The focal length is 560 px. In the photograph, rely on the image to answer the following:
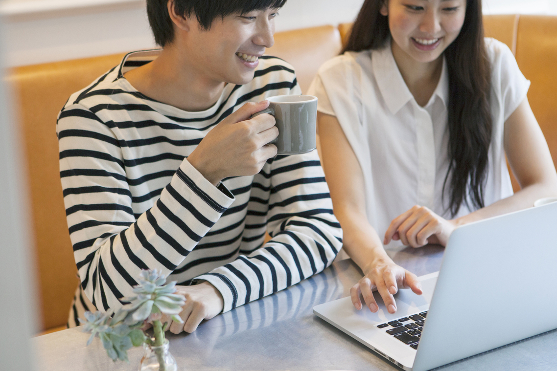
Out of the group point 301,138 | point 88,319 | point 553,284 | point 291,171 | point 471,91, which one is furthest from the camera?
point 471,91

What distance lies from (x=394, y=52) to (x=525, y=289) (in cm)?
94

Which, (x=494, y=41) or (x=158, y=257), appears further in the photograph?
(x=494, y=41)

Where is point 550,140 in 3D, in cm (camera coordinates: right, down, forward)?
(101, -17, 204)

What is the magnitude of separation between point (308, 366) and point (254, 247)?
57 centimetres

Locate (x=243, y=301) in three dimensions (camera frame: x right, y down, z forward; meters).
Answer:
(-0.05, 0.18, 0.87)

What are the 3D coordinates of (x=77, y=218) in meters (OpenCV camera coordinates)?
(-0.33, 0.05, 0.92)

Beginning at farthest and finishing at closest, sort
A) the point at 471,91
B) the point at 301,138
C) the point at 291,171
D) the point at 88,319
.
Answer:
the point at 471,91
the point at 291,171
the point at 301,138
the point at 88,319

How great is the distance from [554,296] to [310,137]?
39cm

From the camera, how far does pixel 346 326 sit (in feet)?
2.49

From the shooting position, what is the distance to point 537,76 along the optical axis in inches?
81.0

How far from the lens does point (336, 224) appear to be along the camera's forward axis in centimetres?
106

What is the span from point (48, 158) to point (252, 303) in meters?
0.95

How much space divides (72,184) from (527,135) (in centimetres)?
112

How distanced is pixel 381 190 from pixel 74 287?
935 mm

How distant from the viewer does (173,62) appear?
1040 mm

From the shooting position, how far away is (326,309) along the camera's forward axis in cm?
81

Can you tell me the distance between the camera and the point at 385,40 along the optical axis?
1483 mm

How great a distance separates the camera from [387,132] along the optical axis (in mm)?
1437

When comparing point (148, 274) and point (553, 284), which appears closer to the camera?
point (148, 274)

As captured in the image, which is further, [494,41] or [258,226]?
[494,41]

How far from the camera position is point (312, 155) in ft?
3.68

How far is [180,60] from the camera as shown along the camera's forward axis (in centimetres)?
103
